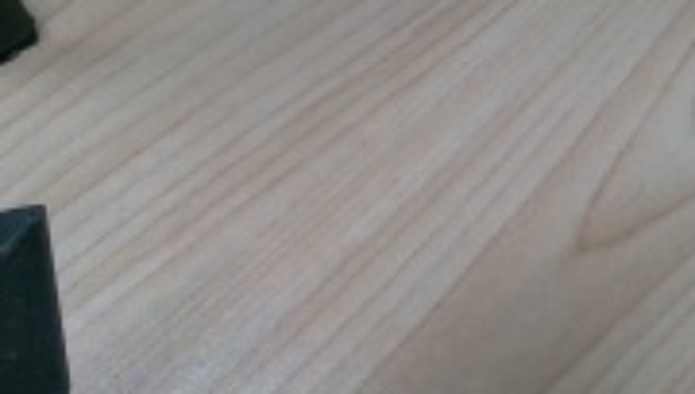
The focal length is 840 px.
> For this image, determine the depth of the point at (102, 44).
225 mm
> Please tell me the depth of the point at (94, 148) as seen from the camera.
203 mm
> What is the distance between the camera and the point at (279, 314)?
168 mm
